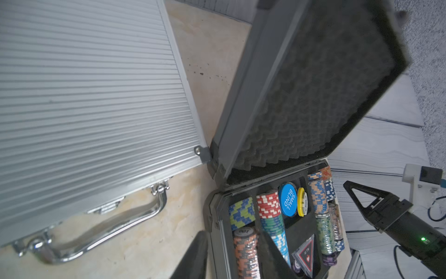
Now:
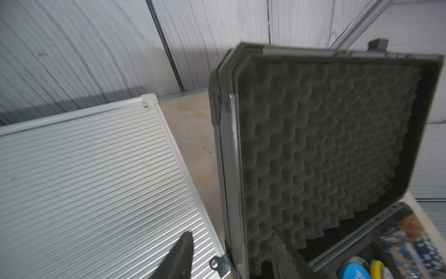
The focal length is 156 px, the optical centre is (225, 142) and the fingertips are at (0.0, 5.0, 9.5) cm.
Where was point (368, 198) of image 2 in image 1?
[310, 150]
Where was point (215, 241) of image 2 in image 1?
[201, 135]
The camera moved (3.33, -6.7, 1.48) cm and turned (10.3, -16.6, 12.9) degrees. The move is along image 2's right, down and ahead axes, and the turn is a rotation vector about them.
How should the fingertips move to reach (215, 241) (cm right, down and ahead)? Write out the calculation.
Match in image 1: (201, 135)
Lens distortion: small, but non-square pixels can throw off triangulation
Depth ≈ 15.4 cm
Right of the camera ≈ -1.0 cm
Down from the camera ≈ 9.1 cm
Offset = (right, down, depth) − fingertips = (-1.0, 9.1, 15.4) − (0.0, 5.0, 9.5) = (-1.0, 4.1, 5.9) cm
Between the fingers? no
